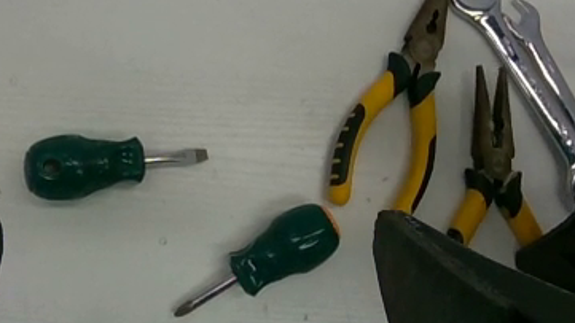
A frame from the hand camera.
Tap the yellow pliers located at (408, 73) on its side farthest from the green screwdriver located at (298, 241). Does it scoot left or right as the camera sees it?
left
Quick one: tapping the yellow pliers located at (408, 73) to move it nearer the green screwdriver located at (298, 241). left or right side, as seen in the image?
right
If paint floods the photo upward from the bottom, does the green screwdriver located at (298, 241) stay clear of it longer than the yellow pliers located at (408, 73)?
no
